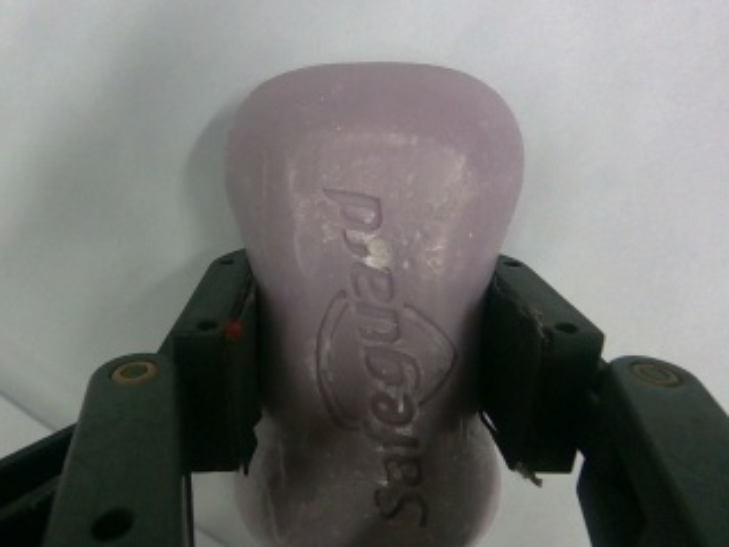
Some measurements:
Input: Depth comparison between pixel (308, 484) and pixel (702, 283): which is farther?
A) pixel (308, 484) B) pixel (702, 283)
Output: B
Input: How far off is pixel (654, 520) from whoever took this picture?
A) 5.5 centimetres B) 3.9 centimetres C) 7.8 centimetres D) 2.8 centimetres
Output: A
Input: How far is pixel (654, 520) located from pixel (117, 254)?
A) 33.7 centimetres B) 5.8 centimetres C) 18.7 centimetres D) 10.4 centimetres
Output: D
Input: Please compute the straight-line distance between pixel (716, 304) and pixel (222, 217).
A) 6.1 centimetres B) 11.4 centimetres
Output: B
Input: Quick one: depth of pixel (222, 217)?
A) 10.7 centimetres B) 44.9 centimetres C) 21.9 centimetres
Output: A
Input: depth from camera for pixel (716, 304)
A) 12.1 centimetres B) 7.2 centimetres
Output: A
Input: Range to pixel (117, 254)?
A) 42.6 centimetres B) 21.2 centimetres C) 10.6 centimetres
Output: C
